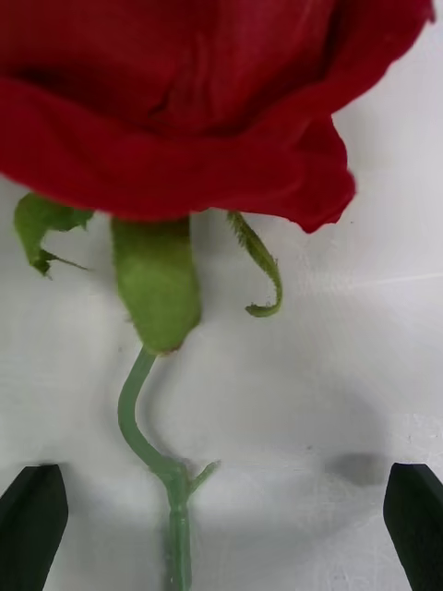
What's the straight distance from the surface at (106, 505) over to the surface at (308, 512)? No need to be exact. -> 59 millimeters
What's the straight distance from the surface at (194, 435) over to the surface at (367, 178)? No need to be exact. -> 83 millimeters
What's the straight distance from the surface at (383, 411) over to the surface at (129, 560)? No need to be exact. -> 87 millimeters
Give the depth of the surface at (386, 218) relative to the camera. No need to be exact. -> 94 millimeters
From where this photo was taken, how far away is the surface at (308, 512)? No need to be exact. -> 107 millimeters
